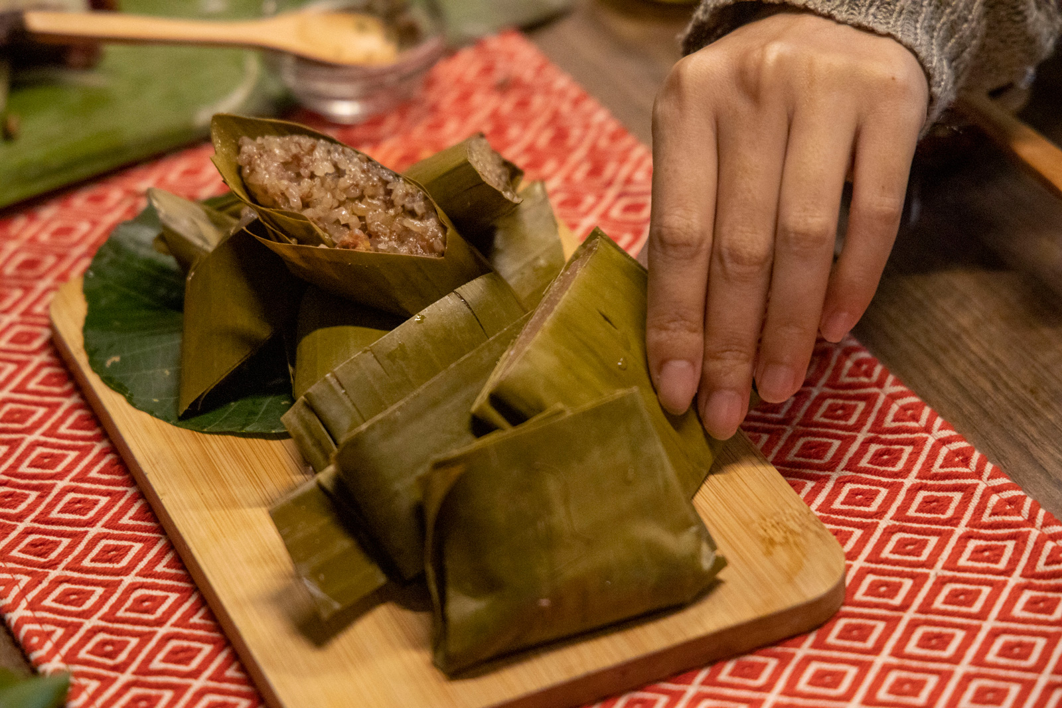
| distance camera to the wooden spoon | 58.6 cm. |
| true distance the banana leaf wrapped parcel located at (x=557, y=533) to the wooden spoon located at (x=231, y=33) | 34.0 cm. |
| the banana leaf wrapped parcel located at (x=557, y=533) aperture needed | 7.7 cm. |
